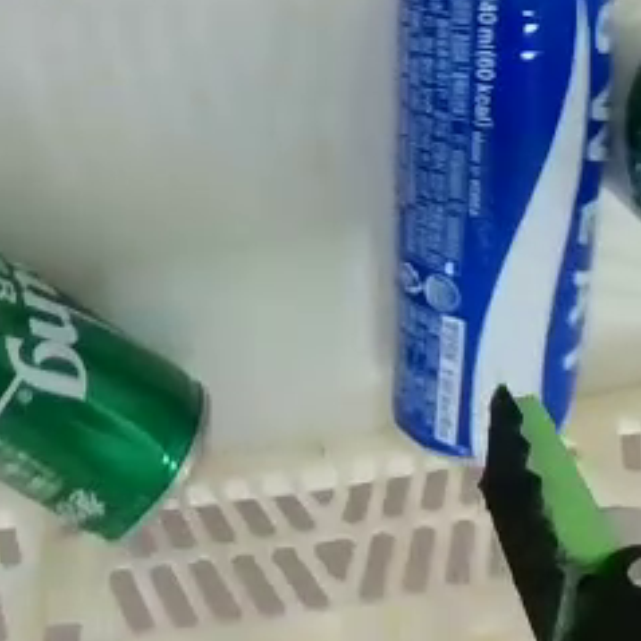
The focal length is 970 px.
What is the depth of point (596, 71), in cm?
20.6
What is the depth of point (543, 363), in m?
0.23
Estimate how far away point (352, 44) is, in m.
0.25
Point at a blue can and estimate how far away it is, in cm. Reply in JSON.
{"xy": [502, 1], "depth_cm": 19.6}
